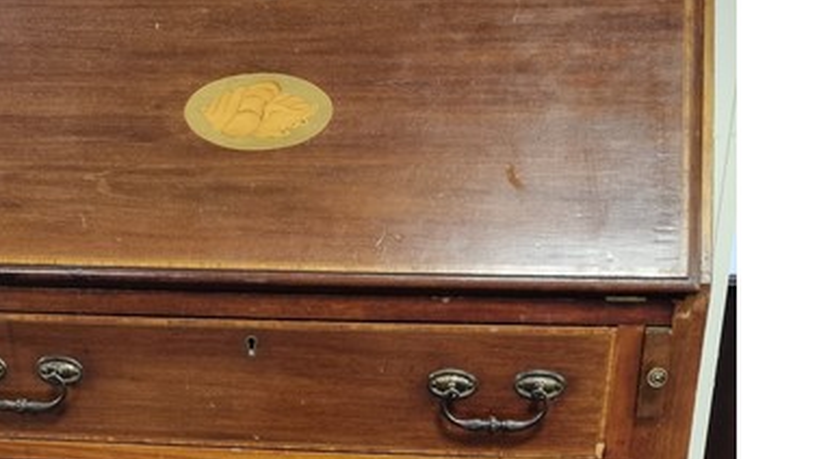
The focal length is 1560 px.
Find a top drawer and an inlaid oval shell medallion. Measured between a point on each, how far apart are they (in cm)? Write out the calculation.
Top drawer: pixel (274, 384), depth ~ 140.2 cm
Inlaid oval shell medallion: pixel (258, 111), depth ~ 141.6 cm
Difference in the image plane ~ 24.8 cm
Depth difference = 141.6 - 140.2 = 1.4 cm
Straight-line distance = sqrt(difference in the image plane**2 + depth difference**2) = sqrt(24.8**2 + 1.4**2) = 24.8 cm
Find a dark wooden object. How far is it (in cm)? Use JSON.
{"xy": [289, 371], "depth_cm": 139.5}
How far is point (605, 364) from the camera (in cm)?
135.2
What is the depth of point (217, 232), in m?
1.377
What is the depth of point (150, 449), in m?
1.445
